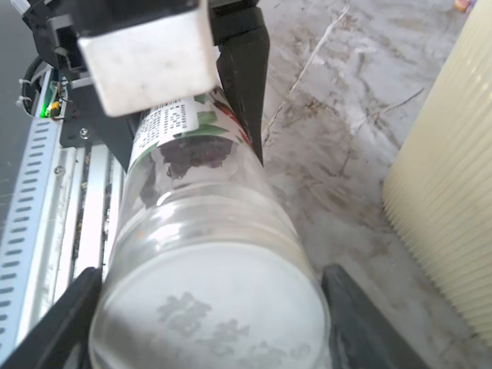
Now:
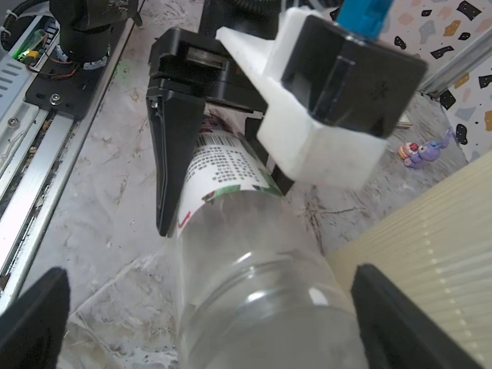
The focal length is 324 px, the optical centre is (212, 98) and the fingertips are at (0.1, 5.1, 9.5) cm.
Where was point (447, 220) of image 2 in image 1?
[489, 41]
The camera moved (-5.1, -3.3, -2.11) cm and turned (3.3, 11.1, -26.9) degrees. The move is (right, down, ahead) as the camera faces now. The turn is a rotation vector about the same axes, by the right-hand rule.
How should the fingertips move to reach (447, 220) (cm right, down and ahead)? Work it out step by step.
Match in image 1: (489, 41)
Lens distortion: small
Corrected for the turn = (489, 41) rotated by (-3.3, -11.1, 26.9) degrees = (389, 167)
Parallax in x = 389 − 447 = -58 px
Pixels from centre = 389 − 212 = 177 px
Depth = (focal length × move right − pixels from centre × move ahead) ÷ parallax = (324 × (-5.1) − 177 × (-2.11)) ÷ (-58) = (-1652.4 − (-373.47)) ÷ (-58) = -1278.93 ÷ (-58) = 22.1 cm
Right of the camera ≈ 16.1 cm
Down from the camera ≈ 7.8 cm
Offset = (right, down, depth) − fingertips = (16.1, 7.8, 22.1) − (0.1, 5.1, 9.5) = (16.0, 2.7, 12.6) cm
If I closed now, would that point be between the fingertips? no
